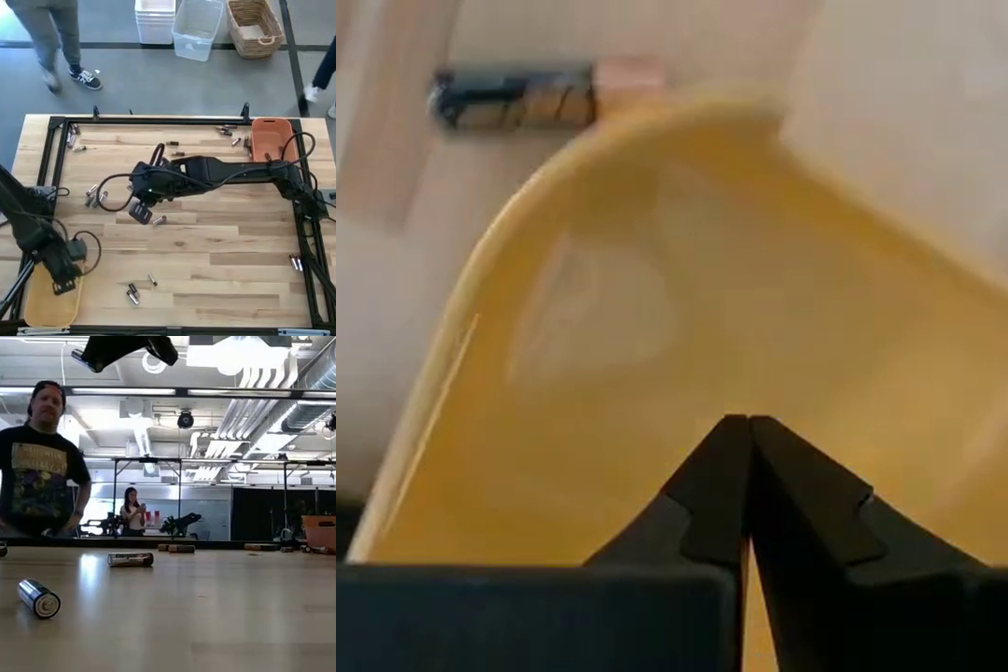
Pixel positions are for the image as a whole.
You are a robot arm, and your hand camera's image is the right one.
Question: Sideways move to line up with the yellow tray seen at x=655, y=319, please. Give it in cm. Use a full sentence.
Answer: Measured left/right from the fingertips, the yellow tray seen at x=655, y=319 sits 2.2 centimetres to the left.

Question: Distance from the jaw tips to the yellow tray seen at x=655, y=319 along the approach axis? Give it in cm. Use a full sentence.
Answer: The forward distance from the fingertips along the approach axis to the yellow tray seen at x=655, y=319 is 6.9 centimetres.

